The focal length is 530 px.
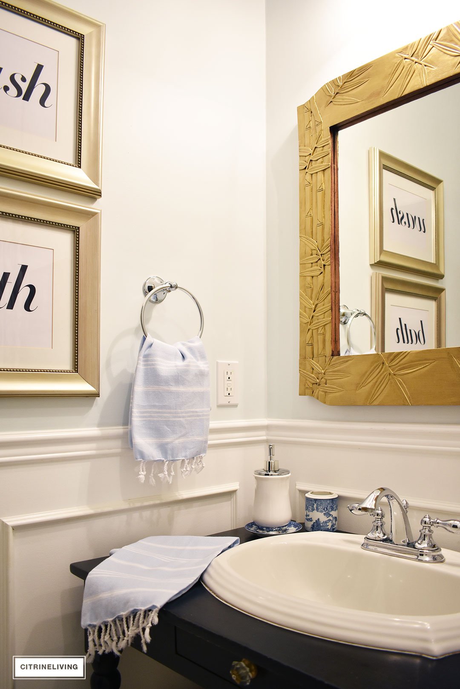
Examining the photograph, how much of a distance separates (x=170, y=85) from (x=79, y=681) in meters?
1.35

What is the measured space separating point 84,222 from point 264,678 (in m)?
0.88

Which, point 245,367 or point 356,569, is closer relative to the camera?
point 356,569

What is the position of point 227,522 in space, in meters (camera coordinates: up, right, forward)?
(-0.46, -0.01, 1.37)

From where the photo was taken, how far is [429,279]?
3.61 feet

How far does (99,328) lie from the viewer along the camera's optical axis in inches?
44.8

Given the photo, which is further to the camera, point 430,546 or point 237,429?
point 237,429

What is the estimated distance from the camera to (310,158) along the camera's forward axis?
1.37 metres

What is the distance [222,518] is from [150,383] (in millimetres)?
454

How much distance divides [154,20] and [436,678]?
142 cm

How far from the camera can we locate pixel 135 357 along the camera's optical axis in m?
1.21

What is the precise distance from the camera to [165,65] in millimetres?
1312

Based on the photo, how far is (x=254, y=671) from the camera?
710 mm

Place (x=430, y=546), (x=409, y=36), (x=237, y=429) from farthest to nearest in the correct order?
(x=237, y=429), (x=409, y=36), (x=430, y=546)

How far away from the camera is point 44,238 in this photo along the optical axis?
107 cm

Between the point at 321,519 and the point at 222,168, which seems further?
the point at 222,168

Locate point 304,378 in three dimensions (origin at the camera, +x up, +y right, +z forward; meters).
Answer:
(-0.09, 0.19, 1.35)

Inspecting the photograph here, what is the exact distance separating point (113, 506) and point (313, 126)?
1040 millimetres

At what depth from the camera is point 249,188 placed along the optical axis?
1.49 m

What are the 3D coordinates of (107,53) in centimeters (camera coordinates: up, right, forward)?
(66, -28, 120)

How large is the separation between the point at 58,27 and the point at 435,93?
31.3 inches

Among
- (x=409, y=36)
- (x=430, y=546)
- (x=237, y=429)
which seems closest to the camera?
(x=430, y=546)

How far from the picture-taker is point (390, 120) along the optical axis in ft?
3.92
